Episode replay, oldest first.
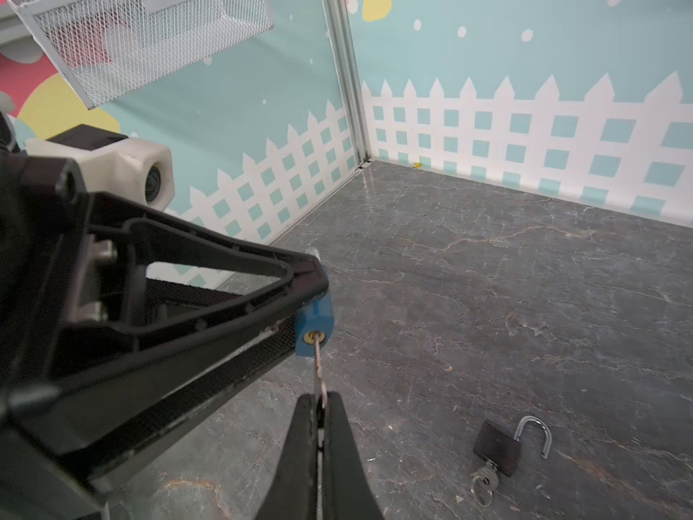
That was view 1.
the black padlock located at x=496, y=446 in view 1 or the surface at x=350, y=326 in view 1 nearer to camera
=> The black padlock located at x=496, y=446 in view 1.
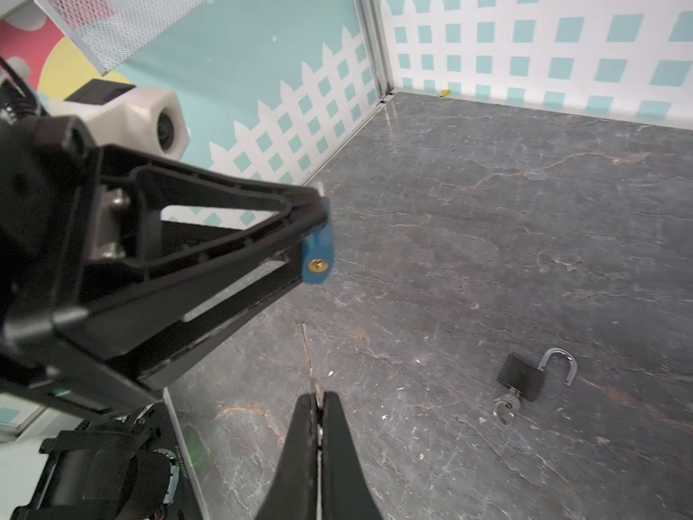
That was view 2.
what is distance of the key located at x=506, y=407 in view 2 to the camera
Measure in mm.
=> 300 millimetres.
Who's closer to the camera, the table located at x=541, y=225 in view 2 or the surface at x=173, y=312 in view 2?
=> The surface at x=173, y=312 in view 2.
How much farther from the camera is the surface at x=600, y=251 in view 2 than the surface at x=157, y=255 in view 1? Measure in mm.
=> 259 millimetres.
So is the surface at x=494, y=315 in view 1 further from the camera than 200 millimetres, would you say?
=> Yes.
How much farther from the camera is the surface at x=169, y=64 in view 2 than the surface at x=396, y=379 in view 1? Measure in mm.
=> 63 millimetres.
